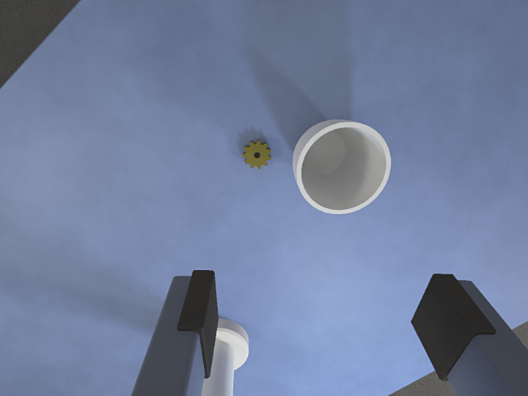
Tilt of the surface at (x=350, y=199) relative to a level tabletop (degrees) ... 88°
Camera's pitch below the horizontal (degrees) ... 69°
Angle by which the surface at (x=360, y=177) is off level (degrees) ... 81°
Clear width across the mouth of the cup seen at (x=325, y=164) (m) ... 0.076 m
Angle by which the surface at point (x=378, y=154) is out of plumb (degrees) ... 2°
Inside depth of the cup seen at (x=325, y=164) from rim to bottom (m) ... 0.073 m
